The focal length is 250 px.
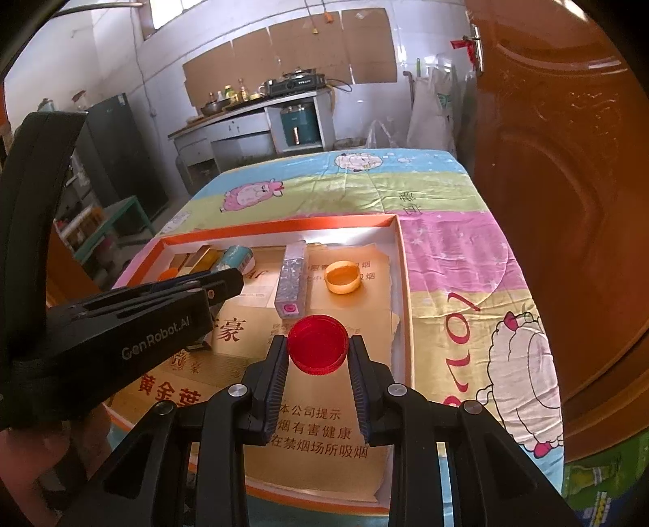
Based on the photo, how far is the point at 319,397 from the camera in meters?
0.15

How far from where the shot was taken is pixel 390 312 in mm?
183

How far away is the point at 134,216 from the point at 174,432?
2.72m

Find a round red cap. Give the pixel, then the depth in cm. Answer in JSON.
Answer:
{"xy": [319, 345], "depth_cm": 11.9}

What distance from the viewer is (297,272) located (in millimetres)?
203

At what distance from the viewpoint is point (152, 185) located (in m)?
2.14

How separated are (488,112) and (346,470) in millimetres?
929

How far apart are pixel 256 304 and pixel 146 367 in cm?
15.0

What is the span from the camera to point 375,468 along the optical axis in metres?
0.11

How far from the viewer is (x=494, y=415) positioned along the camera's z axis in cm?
11.4

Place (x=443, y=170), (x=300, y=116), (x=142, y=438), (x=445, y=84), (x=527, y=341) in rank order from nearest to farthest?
(x=142, y=438) → (x=527, y=341) → (x=443, y=170) → (x=445, y=84) → (x=300, y=116)

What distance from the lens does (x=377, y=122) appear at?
100.5cm

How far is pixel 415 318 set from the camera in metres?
0.18

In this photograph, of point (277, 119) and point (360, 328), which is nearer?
point (360, 328)

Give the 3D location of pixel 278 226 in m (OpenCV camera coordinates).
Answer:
(-0.042, -0.052, 0.252)

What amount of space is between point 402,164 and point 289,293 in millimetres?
336

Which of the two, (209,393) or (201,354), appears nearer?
(209,393)

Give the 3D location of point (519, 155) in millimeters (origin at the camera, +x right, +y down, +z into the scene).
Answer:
(516, -315, 434)
